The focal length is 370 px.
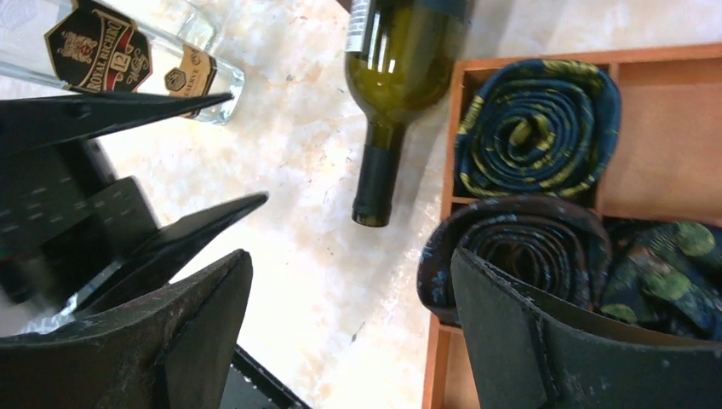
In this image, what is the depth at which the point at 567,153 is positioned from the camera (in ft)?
0.695

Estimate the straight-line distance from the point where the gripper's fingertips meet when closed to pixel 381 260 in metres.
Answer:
0.162

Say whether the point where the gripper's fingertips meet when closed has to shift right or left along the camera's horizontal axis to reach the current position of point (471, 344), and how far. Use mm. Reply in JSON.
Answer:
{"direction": "right", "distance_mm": 41}

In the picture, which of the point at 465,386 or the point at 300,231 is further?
the point at 300,231

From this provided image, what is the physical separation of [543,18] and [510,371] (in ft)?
0.833

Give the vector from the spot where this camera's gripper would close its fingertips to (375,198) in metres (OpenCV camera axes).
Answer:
(0.014, -0.026, 0.113)

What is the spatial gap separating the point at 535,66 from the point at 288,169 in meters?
0.226

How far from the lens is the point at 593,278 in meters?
0.185

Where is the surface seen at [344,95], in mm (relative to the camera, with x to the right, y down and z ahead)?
(-15, -97, 322)

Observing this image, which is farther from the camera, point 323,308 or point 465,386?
point 323,308

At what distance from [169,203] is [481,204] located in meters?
0.361

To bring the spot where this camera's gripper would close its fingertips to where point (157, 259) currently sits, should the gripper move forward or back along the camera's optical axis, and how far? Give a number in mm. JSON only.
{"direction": "forward", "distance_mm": 46}

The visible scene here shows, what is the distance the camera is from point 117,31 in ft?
0.829

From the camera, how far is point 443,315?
0.223 m

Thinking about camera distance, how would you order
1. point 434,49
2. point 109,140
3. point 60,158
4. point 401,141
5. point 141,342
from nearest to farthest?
1. point 141,342
2. point 60,158
3. point 434,49
4. point 401,141
5. point 109,140

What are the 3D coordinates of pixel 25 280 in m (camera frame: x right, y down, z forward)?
(-0.145, 0.032, 0.158)

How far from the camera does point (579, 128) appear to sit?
209mm

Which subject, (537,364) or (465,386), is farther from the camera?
(465,386)

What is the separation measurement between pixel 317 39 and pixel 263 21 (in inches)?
2.70

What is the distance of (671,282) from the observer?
0.556 feet

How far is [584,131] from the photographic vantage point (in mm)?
205

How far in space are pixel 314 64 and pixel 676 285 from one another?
0.990 feet

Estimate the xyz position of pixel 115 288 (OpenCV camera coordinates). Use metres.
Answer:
(-0.120, 0.040, 0.177)

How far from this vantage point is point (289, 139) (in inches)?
13.66

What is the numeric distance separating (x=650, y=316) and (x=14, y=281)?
0.291m

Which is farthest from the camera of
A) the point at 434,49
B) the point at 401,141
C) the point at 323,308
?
the point at 323,308

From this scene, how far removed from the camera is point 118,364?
0.215 feet
